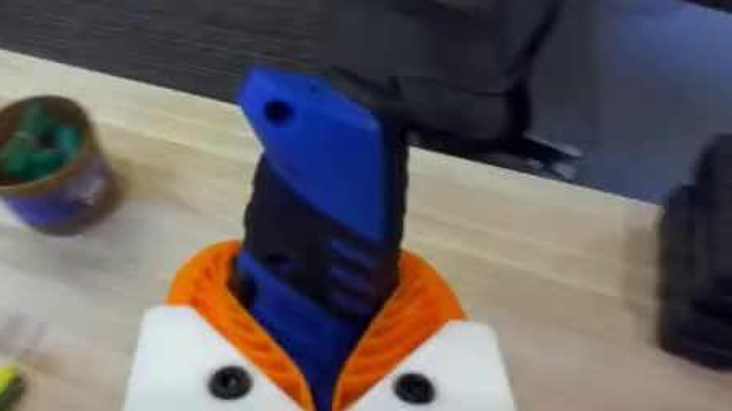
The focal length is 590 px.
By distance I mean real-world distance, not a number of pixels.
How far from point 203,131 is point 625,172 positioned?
3.981ft

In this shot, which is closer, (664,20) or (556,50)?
(664,20)

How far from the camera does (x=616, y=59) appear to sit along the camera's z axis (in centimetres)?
150.5

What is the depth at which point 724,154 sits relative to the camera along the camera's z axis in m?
0.57

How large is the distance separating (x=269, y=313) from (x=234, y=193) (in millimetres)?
545

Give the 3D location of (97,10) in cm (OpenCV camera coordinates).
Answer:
(-108.1, -78.9, 233.4)

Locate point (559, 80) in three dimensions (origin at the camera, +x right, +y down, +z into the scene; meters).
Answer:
(0.499, -0.326, 1.609)

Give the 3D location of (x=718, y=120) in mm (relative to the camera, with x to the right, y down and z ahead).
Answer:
(785, -189, 1412)

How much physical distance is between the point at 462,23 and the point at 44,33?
1.64m

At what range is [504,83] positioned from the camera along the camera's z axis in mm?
1349

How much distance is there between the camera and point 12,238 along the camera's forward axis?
65.1cm

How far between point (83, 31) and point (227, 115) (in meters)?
1.83

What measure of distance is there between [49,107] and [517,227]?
54.6cm

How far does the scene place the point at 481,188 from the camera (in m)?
0.70

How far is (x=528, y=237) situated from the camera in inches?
26.09

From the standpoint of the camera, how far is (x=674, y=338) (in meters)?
0.54

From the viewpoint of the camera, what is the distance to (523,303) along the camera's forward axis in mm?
612

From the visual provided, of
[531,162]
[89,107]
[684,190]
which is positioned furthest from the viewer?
[531,162]

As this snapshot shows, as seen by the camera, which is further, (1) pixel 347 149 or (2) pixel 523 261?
(2) pixel 523 261

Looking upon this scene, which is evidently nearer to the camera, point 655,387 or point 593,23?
point 655,387

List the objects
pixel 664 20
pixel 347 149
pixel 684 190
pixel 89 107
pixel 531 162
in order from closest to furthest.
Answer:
1. pixel 347 149
2. pixel 684 190
3. pixel 89 107
4. pixel 664 20
5. pixel 531 162

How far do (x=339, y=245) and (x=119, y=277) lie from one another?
530mm

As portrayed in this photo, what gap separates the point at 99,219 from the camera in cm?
67.1
